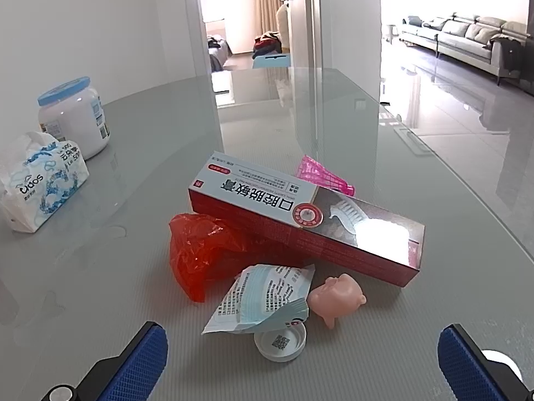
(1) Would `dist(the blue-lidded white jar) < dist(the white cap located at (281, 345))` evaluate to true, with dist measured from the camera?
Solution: no
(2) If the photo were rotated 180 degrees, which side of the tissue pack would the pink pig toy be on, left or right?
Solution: left
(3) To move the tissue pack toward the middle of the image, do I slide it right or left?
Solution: right
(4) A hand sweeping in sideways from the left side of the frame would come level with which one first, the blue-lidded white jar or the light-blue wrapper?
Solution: the blue-lidded white jar
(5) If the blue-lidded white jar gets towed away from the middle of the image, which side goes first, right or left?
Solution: left
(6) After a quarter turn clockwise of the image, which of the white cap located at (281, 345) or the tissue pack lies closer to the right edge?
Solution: the tissue pack
